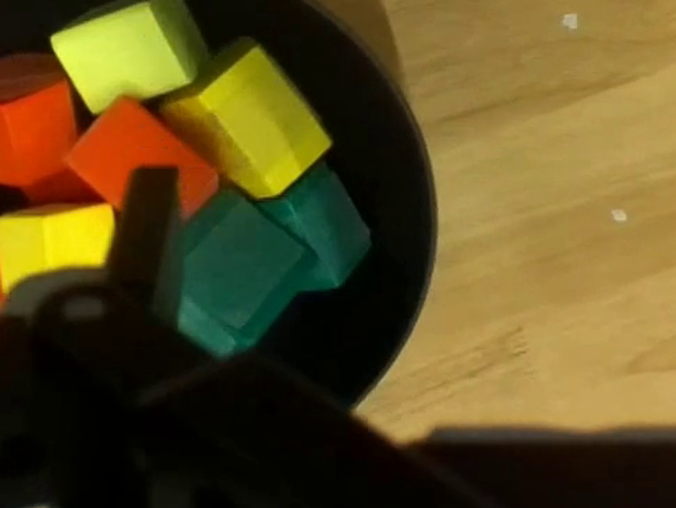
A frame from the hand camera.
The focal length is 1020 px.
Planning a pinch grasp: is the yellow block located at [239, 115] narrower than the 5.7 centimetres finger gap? yes
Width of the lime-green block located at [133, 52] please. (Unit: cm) 4.0 centimetres
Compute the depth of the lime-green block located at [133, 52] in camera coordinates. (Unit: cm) 29.5 centimetres
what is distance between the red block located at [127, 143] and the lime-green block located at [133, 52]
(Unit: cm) 2.6 centimetres
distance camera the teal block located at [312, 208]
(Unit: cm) 31.5 centimetres
